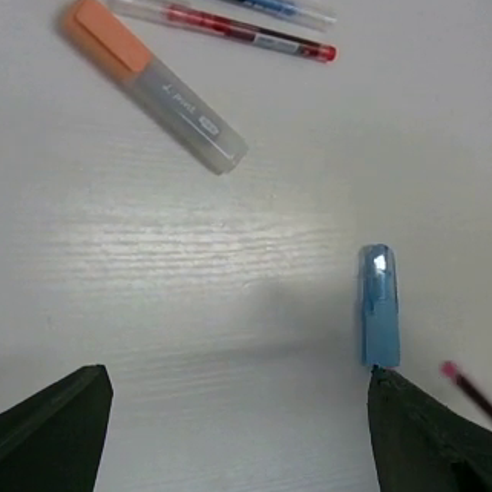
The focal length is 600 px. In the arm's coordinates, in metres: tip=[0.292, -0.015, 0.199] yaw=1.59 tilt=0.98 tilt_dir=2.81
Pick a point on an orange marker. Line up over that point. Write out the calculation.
Orange marker: pixel (89, 25)
Spot straight below the gripper: (83, 350)
Offset right in the picture ≈ -0.002 m
Offset up in the picture ≈ 0.166 m
Picture right, in the arm's axes = (cos(yaw), sin(yaw)) = (cos(1.59), sin(1.59)) = (-0.019, 1.000)
Picture up, in the arm's axes = (-sin(yaw), cos(yaw)) = (-1.000, -0.019)
Move = offset right × picture right + offset up × picture up = -0.002 × (-0.019, 1.000) + 0.166 × (-1.000, -0.019) = (-0.166, -0.005) m
Target = tip + move = (0.292, -0.015) + (-0.166, -0.005) = (0.126, -0.020) m
Length of the move = √((-0.166)² + (-0.005)²) = 0.166 m
Lined up to begin with (within 0.02 m)? 0.166 ≥ 0.02, so no
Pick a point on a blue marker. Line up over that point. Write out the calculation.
Blue marker: pixel (293, 9)
Spot straight below the gripper: (83, 350)
Offset right in the picture ≈ 0.122 m
Offset up in the picture ≈ 0.206 m
Picture right, in the arm's axes = (cos(yaw), sin(yaw)) = (cos(1.59), sin(1.59)) = (-0.019, 1.000)
Picture up, in the arm's axes = (-sin(yaw), cos(yaw)) = (-1.000, -0.019)
Move = offset right × picture right + offset up × picture up = 0.122 × (-0.019, 1.000) + 0.206 × (-1.000, -0.019) = (-0.208, 0.118) m
Target = tip + move = (0.292, -0.015) + (-0.208, 0.118) = (0.084, 0.103) m
Length of the move = √((-0.208)² + 0.118²) = 0.239 m
Lined up to begin with (within 0.02 m)? 0.239 ≥ 0.02, so no
